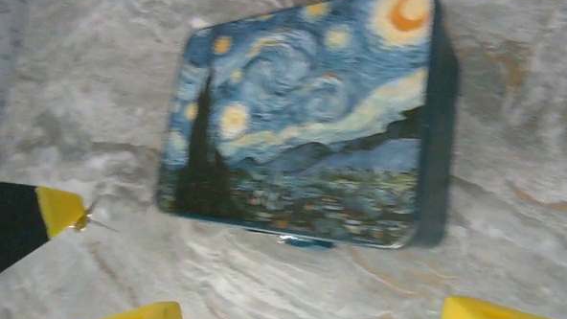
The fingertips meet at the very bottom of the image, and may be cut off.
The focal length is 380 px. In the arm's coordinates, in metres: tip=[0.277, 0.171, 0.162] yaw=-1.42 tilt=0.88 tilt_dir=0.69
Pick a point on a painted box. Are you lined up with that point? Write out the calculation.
Painted box: at (311, 120)
Where the gripper would land, going straight down: (445, 295)
Error right in the image ~ -0.039 m
Error up in the image ~ 0.090 m
Image right, in the arm's axes = (cos(yaw), sin(yaw)) = (cos(-1.42), sin(-1.42)) = (0.150, -0.989)
Image up, in the arm's axes = (-sin(yaw), cos(yaw)) = (0.989, 0.150)
Move = error right * image right + error up * image up = -0.039 * (0.150, -0.989) + 0.090 * (0.989, 0.150) = (0.083, 0.052) m
Target = tip + move = (0.277, 0.171) + (0.083, 0.052) = (0.360, 0.223) m
Distance to move = sqrt(0.083**2 + 0.052**2) = 0.098 m
Lined up (within 0.02 m)? 0.098 >= 0.02, so no
